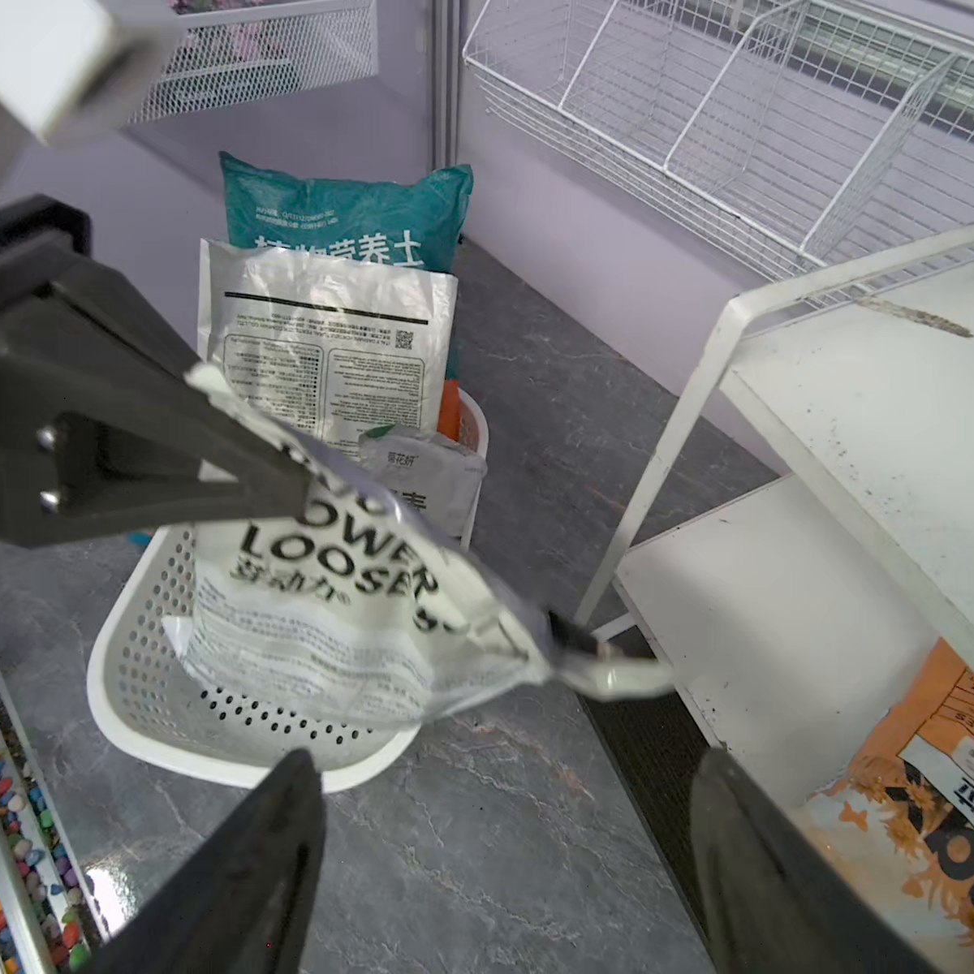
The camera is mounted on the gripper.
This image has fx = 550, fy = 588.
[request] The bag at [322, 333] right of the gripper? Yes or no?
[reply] No
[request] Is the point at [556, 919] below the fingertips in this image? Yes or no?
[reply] Yes
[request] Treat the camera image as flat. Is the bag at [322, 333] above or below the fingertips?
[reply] Above
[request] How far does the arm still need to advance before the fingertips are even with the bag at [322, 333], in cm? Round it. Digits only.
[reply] 36
